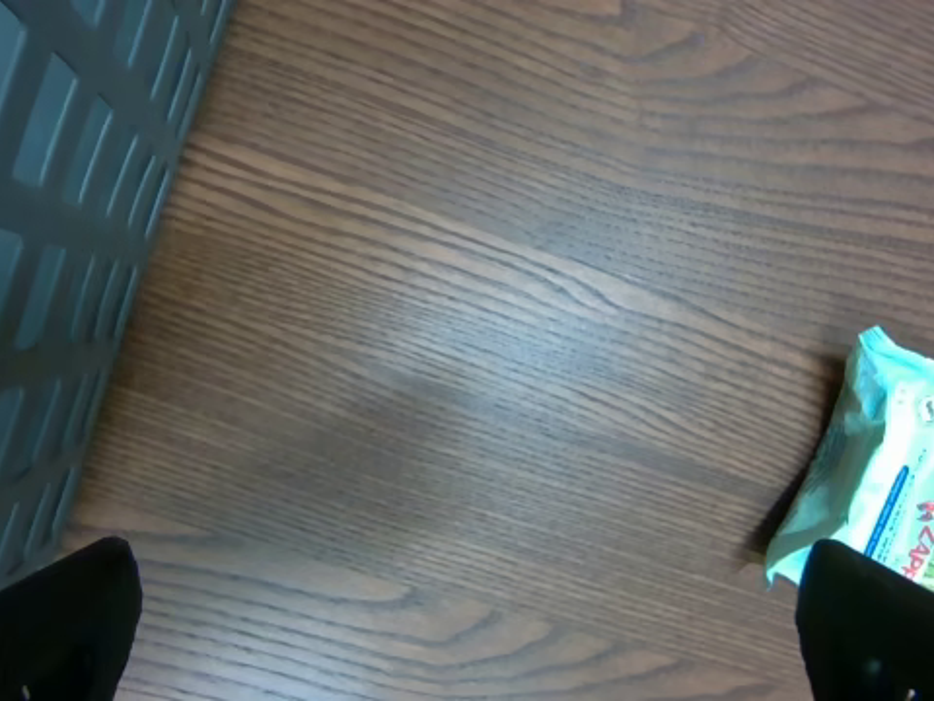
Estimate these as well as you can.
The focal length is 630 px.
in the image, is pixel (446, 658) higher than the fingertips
no
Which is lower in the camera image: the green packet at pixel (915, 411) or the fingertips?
the fingertips
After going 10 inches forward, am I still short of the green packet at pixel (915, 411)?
no
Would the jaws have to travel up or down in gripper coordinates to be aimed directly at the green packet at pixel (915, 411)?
down
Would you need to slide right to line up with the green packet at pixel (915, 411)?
yes
